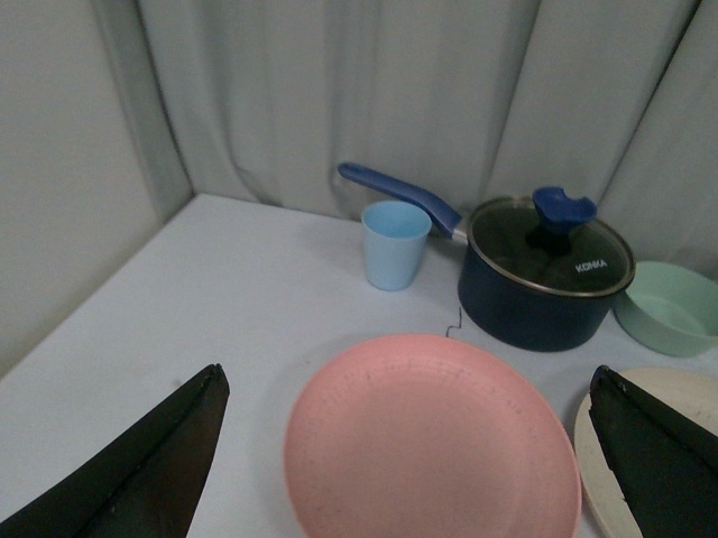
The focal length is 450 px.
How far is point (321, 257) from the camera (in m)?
0.57
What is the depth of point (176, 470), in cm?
7.9
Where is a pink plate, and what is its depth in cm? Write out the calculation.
Pixel: (420, 437)
Edge pixels: (286, 436), (565, 436)
Apparent size = 565 − 286 = 279 px
Actual size ≈ 22.3 cm
Distance from the camera = focal length × actual size / apparent size = 450 × 22.3 / 279 = 36.0 cm
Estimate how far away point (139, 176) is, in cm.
54.3
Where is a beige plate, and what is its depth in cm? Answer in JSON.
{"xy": [689, 392], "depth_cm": 40.7}
